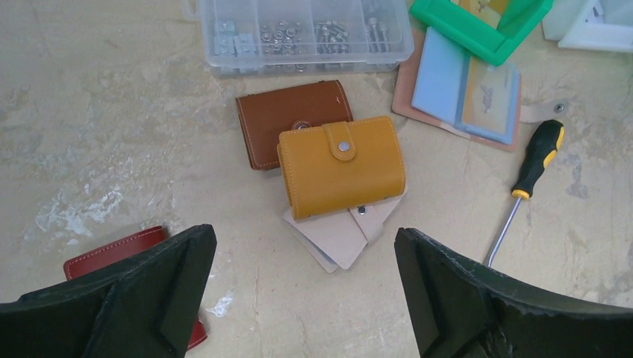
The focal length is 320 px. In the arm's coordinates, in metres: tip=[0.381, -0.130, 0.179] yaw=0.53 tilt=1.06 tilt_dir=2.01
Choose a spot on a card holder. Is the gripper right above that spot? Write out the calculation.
Card holder: pixel (339, 156)
Spot straight below the gripper: (281, 243)
Offset right in the image ~ 0.043 m
Offset up in the image ~ 0.071 m
Image right, in the arm's axes = (cos(yaw), sin(yaw)) = (cos(0.53), sin(0.53)) = (0.863, 0.506)
Image up, in the arm's axes = (-sin(yaw), cos(yaw)) = (-0.506, 0.863)
Move = offset right * image right + offset up * image up = 0.043 * (0.863, 0.506) + 0.071 * (-0.506, 0.863) = (0.001, 0.083) m
Target = tip + move = (0.381, -0.130) + (0.001, 0.083) = (0.382, -0.047) m
Distance to move = sqrt(0.001**2 + 0.083**2) = 0.083 m
Lined up (within 0.02 m)? 0.083 >= 0.02, so no
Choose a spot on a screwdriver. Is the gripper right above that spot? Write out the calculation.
Screwdriver: pixel (543, 145)
Spot straight below the gripper: (281, 243)
Offset right in the image ~ 0.286 m
Offset up in the image ~ 0.108 m
Image right, in the arm's axes = (cos(yaw), sin(yaw)) = (cos(0.53), sin(0.53)) = (0.863, 0.506)
Image up, in the arm's axes = (-sin(yaw), cos(yaw)) = (-0.506, 0.863)
Move = offset right * image right + offset up * image up = 0.286 * (0.863, 0.506) + 0.108 * (-0.506, 0.863) = (0.192, 0.238) m
Target = tip + move = (0.381, -0.130) + (0.192, 0.238) = (0.573, 0.108) m
Distance to move = sqrt(0.192**2 + 0.238**2) = 0.306 m
Lined up (within 0.02 m)? 0.306 >= 0.02, so no
